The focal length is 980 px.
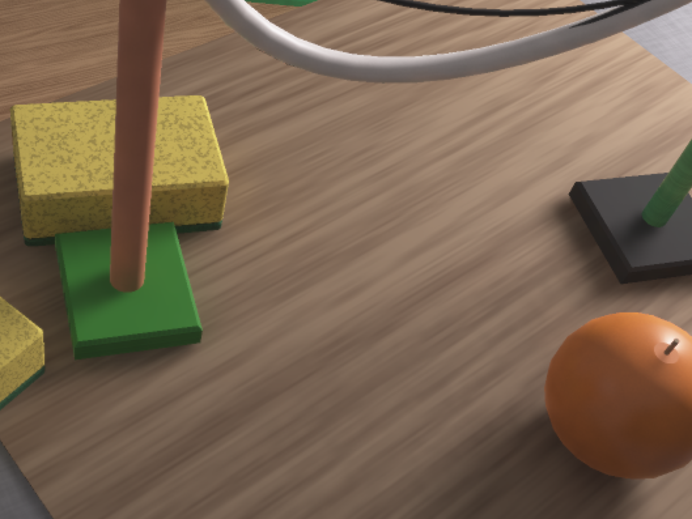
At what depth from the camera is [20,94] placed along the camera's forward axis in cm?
148.8

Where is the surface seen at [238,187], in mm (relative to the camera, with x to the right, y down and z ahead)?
(-62, -42, 568)

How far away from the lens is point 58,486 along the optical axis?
0.430 metres

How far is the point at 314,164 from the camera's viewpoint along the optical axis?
593 mm

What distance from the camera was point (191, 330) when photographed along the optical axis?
1.581 ft

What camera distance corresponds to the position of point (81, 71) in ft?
5.081

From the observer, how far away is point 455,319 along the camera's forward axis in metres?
0.540

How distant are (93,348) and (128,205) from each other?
0.256 feet

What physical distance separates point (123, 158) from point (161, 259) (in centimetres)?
9.9

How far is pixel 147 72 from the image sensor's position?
14.93 inches

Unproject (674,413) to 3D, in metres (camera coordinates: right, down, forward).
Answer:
(0.145, 0.069, 0.447)

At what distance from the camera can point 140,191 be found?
43.1cm

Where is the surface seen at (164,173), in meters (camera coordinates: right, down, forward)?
(-0.095, -0.045, 0.509)

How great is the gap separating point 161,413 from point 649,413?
0.224 m

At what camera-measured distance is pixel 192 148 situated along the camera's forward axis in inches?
20.67
